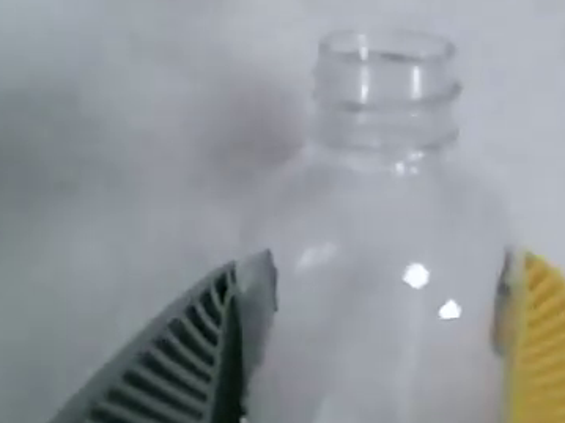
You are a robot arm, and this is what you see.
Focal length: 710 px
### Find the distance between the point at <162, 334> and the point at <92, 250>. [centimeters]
5.2 cm

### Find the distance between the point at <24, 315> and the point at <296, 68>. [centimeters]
8.1 cm

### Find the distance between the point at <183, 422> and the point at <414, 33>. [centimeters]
8.3 cm

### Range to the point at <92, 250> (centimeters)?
15.5 cm

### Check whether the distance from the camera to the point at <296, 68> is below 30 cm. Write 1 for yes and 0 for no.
1

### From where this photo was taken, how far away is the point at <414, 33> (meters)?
0.134 m

